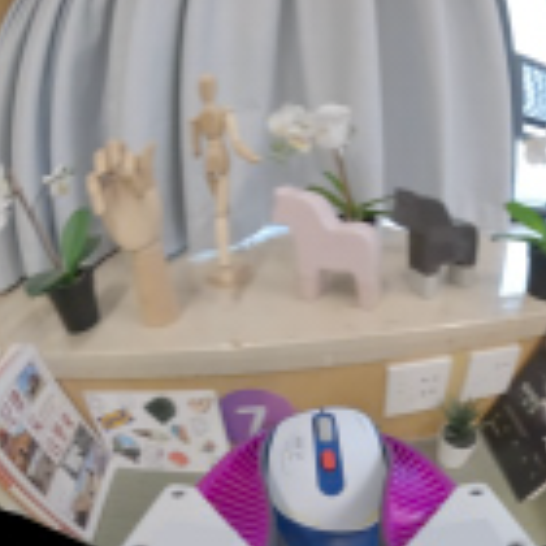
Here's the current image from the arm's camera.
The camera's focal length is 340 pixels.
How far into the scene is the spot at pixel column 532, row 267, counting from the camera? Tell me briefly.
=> 40.7cm, roughly.
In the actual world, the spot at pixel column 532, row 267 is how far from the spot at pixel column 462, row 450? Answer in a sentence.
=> The distance is about 29.4cm.
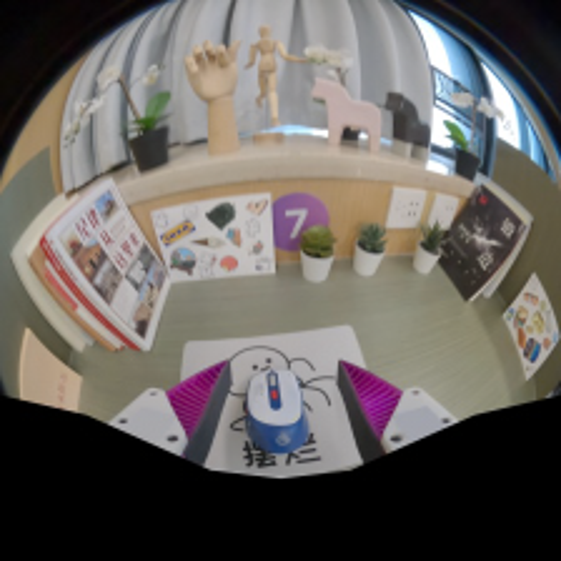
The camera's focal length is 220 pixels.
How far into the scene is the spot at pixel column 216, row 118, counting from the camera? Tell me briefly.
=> 27.9cm, roughly.
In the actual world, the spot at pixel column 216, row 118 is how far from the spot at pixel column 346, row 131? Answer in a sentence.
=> The distance is about 33.4cm.
